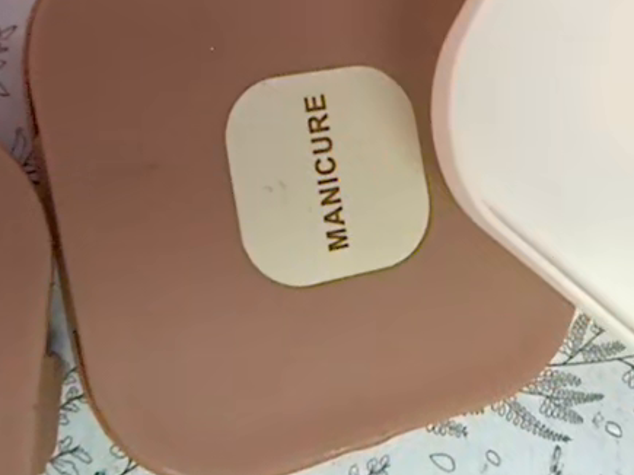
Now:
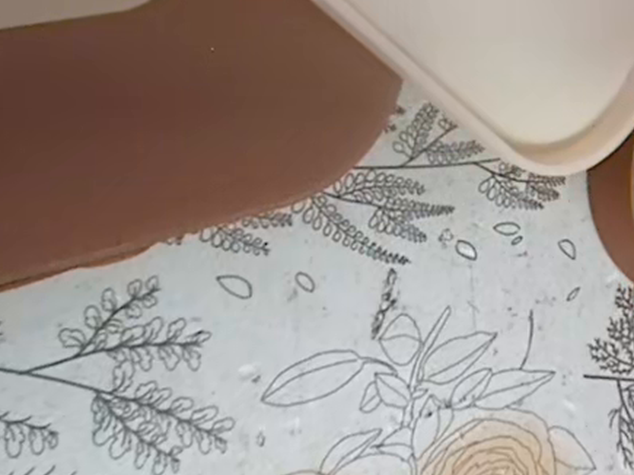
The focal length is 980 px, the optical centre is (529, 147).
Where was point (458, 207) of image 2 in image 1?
[606, 395]
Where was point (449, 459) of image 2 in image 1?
out of view
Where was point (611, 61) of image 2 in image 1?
out of view
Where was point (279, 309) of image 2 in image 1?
out of view
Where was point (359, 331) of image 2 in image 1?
out of view
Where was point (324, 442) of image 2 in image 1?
out of view
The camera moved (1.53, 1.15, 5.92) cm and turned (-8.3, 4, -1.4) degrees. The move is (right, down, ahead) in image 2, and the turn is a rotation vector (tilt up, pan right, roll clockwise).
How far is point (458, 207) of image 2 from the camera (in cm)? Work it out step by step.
In image 1: (606, 395)
Lens distortion: small, but non-square pixels can throw off triangulation
Depth by eye ≈ 19.9 cm
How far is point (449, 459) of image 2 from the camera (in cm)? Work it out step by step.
In image 1: out of view, so can't triangulate
Depth by eye ≈ 20.1 cm
